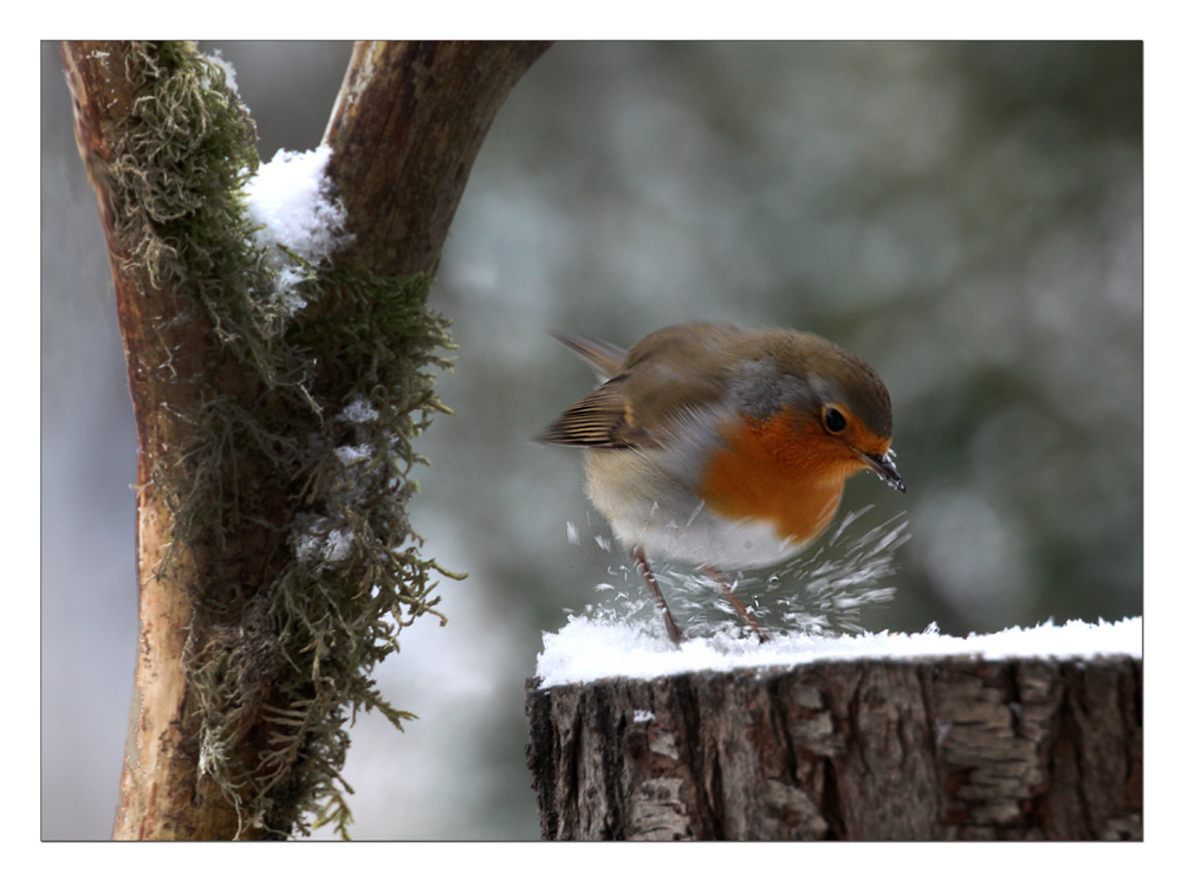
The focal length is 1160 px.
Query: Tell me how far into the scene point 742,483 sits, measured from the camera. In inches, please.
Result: about 17.2 in
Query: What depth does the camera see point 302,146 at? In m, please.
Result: about 0.452 m
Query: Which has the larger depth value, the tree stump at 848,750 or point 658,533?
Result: point 658,533
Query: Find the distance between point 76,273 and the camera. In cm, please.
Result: about 44.2 cm
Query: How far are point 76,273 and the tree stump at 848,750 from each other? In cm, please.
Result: about 32.8 cm
